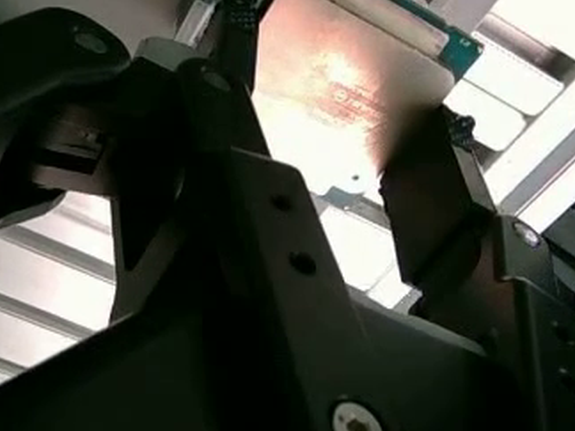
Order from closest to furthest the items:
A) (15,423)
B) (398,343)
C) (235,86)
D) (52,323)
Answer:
(15,423) → (398,343) → (235,86) → (52,323)

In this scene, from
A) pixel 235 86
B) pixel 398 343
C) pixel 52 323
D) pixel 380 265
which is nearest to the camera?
pixel 398 343

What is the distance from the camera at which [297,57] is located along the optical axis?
0.139 metres

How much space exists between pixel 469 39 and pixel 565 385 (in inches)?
3.03

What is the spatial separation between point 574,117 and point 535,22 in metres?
0.039

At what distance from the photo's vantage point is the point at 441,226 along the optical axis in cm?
13.4

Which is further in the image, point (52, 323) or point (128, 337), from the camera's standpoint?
point (52, 323)

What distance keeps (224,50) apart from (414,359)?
0.065m

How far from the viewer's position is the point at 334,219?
0.848 feet

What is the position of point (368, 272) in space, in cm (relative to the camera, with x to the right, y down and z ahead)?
(3.1, 2.1, 27.7)

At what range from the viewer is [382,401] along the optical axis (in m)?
0.069

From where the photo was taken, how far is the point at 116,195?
4.51 inches

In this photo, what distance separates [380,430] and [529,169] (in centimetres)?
19.4

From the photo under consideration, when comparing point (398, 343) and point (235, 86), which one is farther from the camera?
point (235, 86)

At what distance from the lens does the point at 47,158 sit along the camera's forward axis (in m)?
0.102

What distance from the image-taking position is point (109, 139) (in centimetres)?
10.5

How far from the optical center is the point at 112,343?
7.1 centimetres

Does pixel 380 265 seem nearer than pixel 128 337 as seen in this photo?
No

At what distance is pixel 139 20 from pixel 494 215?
123 mm

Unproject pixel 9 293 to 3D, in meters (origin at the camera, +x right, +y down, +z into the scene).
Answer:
(-0.112, 0.031, 0.289)

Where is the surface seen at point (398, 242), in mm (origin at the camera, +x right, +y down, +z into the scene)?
(23, 5, 146)

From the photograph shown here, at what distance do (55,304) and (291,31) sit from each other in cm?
19.7

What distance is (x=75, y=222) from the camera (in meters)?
0.263
